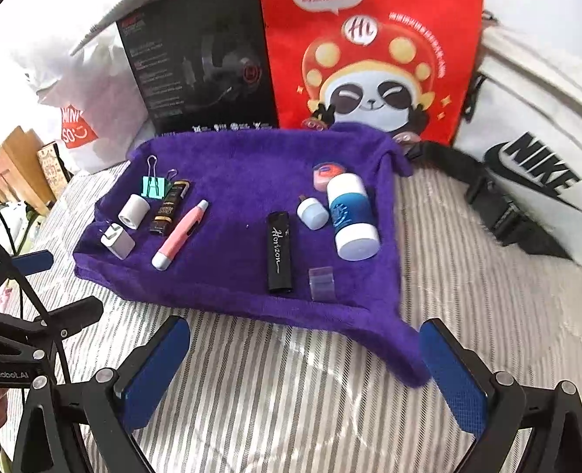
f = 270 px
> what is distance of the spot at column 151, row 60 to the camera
10.8 inches
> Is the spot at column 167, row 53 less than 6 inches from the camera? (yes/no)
No
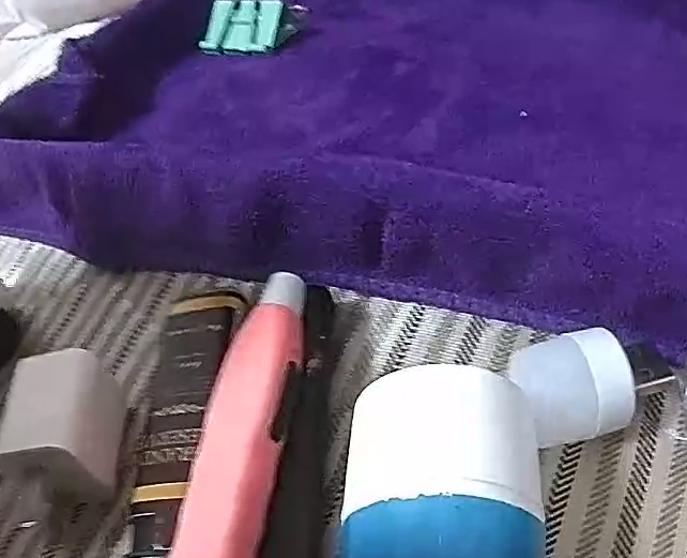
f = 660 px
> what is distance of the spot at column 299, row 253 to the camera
7.0 inches
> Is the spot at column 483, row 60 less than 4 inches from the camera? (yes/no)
No
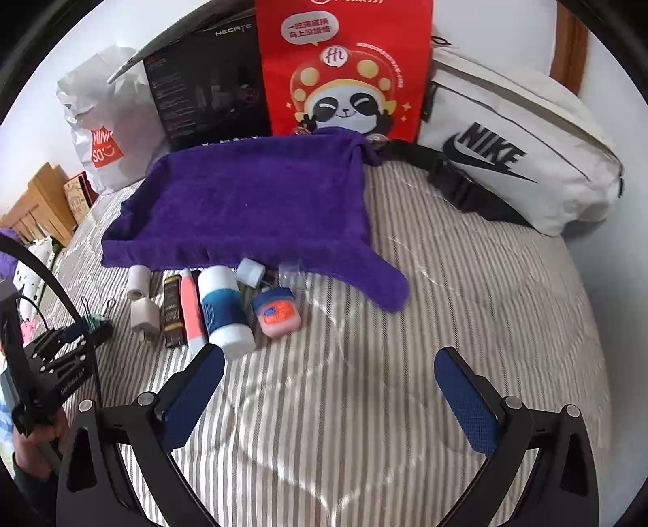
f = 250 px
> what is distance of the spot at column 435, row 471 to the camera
5.2 inches
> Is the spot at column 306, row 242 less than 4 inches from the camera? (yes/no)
No
